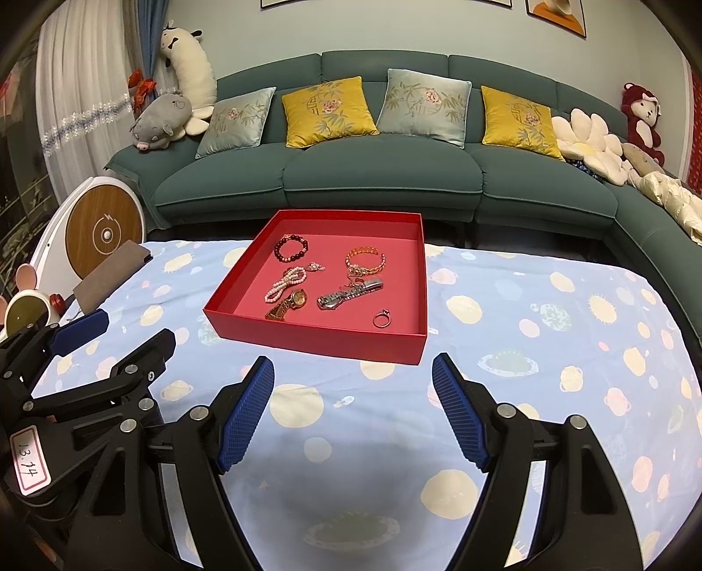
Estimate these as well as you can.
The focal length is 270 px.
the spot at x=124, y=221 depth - 88 cm
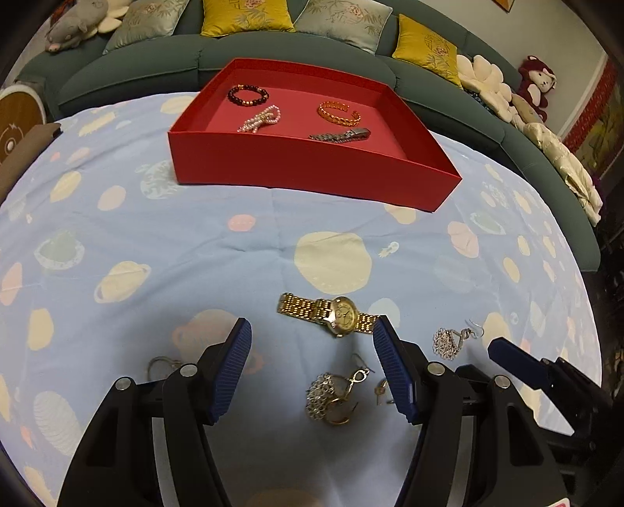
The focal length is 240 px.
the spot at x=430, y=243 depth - 19 cm
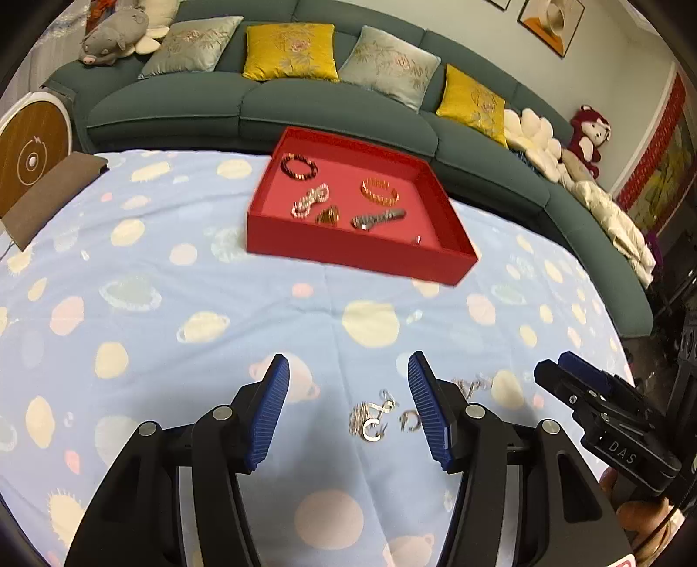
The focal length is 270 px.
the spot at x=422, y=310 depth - 27 cm
